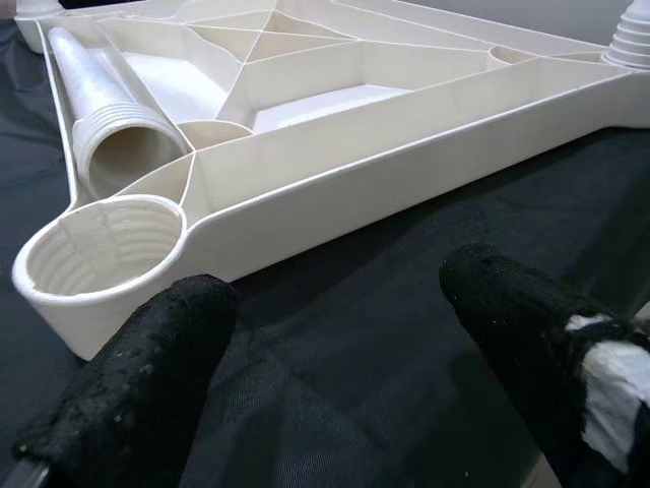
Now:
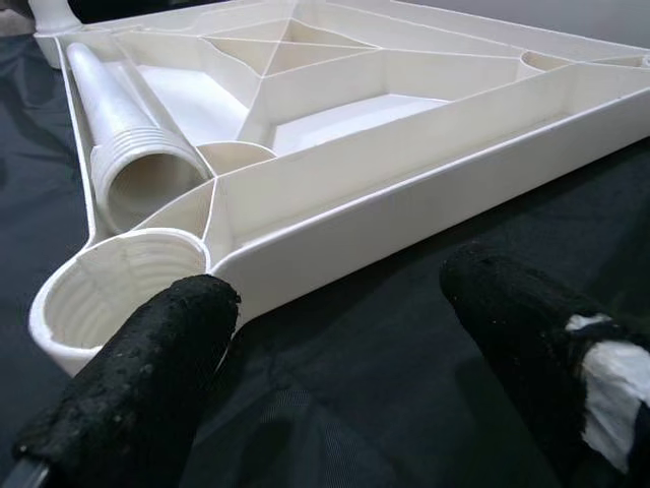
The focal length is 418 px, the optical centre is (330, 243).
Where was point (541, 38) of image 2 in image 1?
[510, 33]
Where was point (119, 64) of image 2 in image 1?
[102, 50]
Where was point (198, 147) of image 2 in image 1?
[178, 125]
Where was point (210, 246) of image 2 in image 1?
[187, 210]
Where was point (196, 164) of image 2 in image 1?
[176, 139]
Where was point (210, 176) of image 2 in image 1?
[189, 151]
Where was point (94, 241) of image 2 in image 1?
[76, 206]
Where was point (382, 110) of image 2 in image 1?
[359, 98]
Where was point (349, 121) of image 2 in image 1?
[327, 108]
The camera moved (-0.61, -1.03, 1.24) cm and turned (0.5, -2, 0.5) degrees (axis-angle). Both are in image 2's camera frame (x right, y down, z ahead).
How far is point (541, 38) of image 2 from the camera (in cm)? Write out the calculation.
Same point in image 1: (510, 33)
Lens distortion: small
Corrected for the turn = (510, 33) rotated by (-0.5, 2, -0.5) degrees = (525, 33)
Disparity in x = 525 - 541 = -16 px
Pixels from centre = 525 - 330 = 195 px
Depth = (focal length × move right - pixels from centre × move ahead) / disparity = (418 × (-0.61) - 195 × 1.24) / (-16) = (-254.98 - 241.8) / (-16) = -496.78 / (-16) = 31.0 cm
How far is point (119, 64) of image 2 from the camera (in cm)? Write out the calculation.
Same point in image 1: (102, 50)
Lens distortion: small
Corrected for the turn = (102, 50) rotated by (-0.5, 2, -0.5) degrees = (120, 60)
Disparity in y = 60 - 64 = -4 px, too small to triangulate
Estimated depth ≈ 40.3 cm
